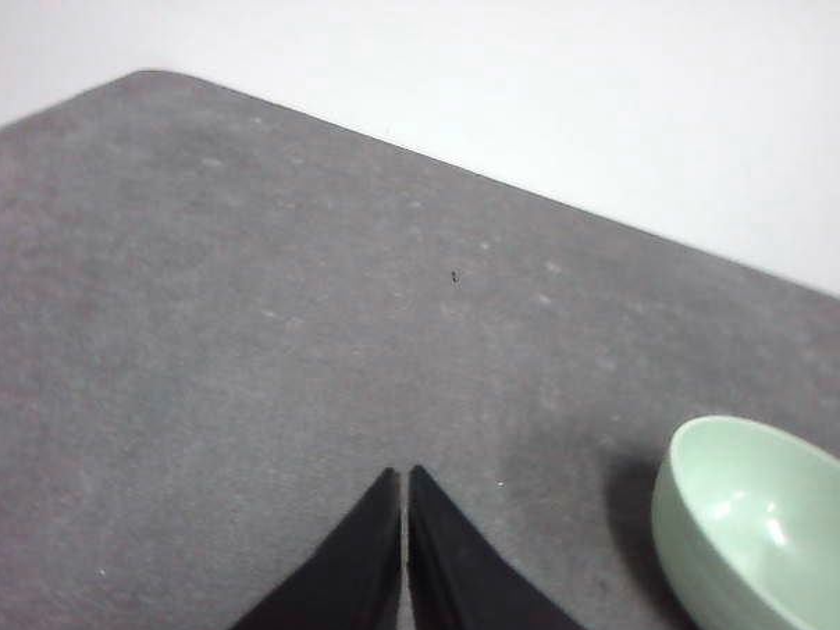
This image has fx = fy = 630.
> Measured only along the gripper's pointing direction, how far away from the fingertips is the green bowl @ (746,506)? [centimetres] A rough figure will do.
17 cm ahead.
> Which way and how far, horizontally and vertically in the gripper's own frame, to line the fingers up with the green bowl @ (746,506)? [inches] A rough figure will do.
It's 7 in right and 5 in down in the gripper's frame.
